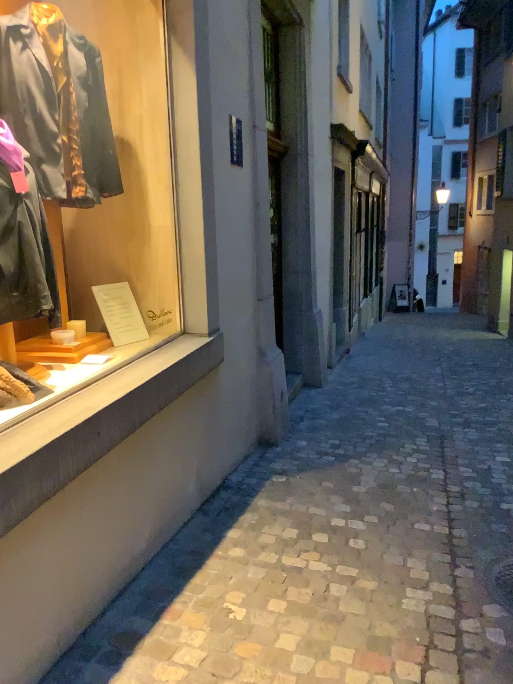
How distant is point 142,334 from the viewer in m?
3.13

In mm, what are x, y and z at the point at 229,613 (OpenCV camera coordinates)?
(-103, 1029, 2191)

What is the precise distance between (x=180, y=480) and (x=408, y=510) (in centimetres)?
130

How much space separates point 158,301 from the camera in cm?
322

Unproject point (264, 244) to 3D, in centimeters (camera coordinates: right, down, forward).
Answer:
(6, -71, 417)

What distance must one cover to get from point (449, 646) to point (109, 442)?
1.42 meters

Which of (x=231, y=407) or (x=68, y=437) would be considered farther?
(x=231, y=407)

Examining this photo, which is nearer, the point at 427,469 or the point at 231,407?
the point at 231,407

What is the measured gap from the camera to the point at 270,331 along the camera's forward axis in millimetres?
4477

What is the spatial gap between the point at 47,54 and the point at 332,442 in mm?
3186

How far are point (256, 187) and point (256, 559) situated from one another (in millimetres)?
2337

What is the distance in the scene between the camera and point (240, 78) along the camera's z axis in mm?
3410

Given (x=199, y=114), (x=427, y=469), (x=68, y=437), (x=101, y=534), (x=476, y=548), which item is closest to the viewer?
(x=68, y=437)

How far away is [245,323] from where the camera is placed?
384cm

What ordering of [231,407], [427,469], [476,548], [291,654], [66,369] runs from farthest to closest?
1. [427,469]
2. [231,407]
3. [476,548]
4. [66,369]
5. [291,654]

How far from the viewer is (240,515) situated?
3.05m

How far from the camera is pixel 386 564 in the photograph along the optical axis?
2619 mm

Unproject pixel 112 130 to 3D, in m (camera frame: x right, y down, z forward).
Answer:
(-0.75, -1.10, 2.98)

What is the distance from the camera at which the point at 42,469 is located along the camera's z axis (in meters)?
1.73

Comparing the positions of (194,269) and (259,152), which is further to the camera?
(259,152)

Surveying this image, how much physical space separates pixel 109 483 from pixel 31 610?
0.53m

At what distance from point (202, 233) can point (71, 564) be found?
1.79 metres

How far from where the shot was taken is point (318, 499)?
3.32m
